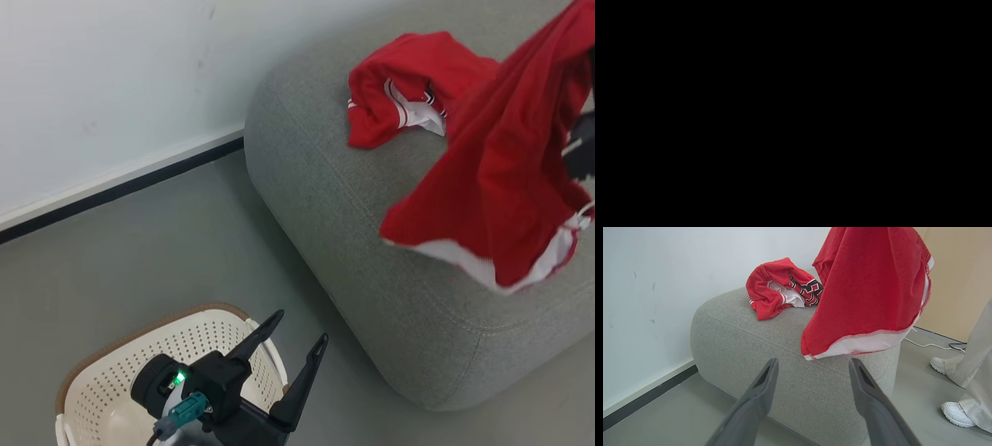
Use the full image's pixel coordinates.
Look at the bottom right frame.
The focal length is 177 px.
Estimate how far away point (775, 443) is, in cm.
52.3
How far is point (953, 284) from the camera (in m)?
1.161
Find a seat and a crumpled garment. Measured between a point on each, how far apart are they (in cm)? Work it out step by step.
Seat: at (753, 339), depth ~ 39.6 cm
Crumpled garment: at (769, 287), depth ~ 41.8 cm
Offset across the image ~ 12.9 cm
Depth offset = 41.8 - 39.6 = 2.2 cm
Straight-line distance = sqrt(offset across the image**2 + depth offset**2) = sqrt(12.9**2 + 2.2**2) = 13.1 cm
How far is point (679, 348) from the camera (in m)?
0.571
